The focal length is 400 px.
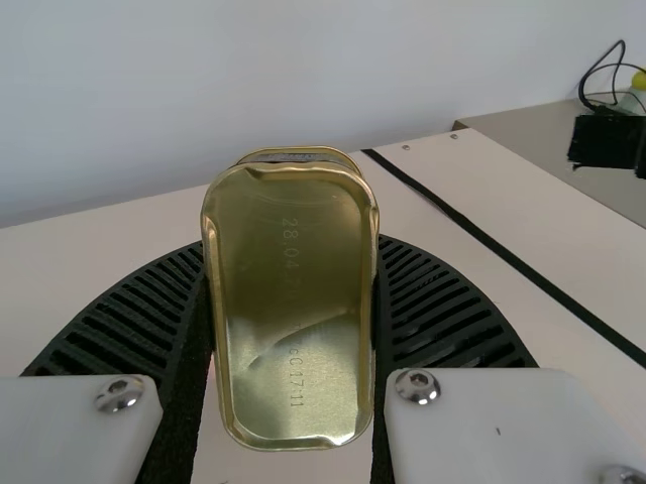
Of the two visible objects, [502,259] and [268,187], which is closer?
[268,187]

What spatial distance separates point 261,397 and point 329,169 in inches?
2.70

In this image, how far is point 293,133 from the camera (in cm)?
61.8

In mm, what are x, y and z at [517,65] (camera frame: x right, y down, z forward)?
(442, -390, 889)

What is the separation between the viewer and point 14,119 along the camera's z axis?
1.254 feet

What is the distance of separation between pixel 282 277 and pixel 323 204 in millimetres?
23

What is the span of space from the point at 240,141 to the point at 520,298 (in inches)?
16.66

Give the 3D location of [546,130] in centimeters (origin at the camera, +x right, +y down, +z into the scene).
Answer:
(54.1, -25.5, 94.5)

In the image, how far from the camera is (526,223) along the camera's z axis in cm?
59.9

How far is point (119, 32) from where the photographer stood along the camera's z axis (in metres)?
0.397

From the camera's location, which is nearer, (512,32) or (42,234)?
(42,234)

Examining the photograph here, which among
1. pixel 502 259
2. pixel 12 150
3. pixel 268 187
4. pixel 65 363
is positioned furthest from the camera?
pixel 502 259

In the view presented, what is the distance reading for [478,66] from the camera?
0.805m

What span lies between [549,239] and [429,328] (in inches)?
22.59

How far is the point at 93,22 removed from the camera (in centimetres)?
37.9

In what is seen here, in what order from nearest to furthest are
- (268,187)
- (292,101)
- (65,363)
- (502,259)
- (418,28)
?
(65,363) → (268,187) → (502,259) → (292,101) → (418,28)

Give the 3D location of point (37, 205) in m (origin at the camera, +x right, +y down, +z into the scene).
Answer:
(-0.321, -0.035, 0.438)

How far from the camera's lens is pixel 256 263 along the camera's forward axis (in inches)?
4.23

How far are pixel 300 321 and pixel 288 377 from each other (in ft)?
0.058

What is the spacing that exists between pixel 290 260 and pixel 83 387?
0.055m

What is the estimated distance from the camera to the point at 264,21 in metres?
0.485

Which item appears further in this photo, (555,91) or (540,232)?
(555,91)

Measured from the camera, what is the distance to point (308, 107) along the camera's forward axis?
60.6 cm
